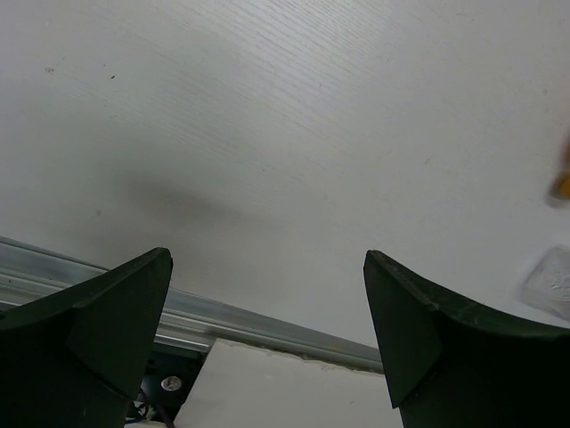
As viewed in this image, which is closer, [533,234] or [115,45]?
[115,45]

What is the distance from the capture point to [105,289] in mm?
98

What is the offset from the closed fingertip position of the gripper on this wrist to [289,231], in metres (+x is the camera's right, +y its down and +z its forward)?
(0.016, -0.004, 0.164)

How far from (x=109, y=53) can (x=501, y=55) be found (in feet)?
1.00

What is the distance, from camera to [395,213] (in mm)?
328

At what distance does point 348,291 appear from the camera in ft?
1.16

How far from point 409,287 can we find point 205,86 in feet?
0.69

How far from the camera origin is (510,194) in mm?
346

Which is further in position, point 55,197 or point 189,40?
point 55,197

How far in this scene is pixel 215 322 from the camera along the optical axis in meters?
0.34

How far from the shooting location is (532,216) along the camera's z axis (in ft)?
1.19

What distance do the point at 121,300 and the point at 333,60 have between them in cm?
23.0

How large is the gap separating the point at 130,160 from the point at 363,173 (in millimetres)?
191

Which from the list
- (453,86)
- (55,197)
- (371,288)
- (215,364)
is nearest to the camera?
(371,288)

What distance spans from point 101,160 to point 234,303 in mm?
171

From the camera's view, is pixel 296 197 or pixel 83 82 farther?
pixel 296 197

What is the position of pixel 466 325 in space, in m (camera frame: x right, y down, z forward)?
(0.038, 0.022, 0.070)

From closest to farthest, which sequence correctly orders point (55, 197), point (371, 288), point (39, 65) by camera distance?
1. point (371, 288)
2. point (39, 65)
3. point (55, 197)

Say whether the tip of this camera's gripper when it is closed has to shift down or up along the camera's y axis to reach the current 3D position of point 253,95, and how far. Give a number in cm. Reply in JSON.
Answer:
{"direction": "up", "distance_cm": 10.7}

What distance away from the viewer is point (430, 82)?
0.929ft

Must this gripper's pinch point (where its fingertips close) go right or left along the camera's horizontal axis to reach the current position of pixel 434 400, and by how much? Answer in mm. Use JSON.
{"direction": "right", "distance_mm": 42}

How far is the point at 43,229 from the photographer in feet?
0.88

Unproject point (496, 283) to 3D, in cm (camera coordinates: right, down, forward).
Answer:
(24.7, 7.4, 39.2)

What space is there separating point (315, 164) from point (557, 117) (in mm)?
234

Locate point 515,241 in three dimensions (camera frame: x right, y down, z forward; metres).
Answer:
(0.255, 0.026, 0.372)

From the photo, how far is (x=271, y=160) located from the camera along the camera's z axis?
284 mm

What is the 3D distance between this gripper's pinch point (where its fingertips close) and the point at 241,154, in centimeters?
14.5
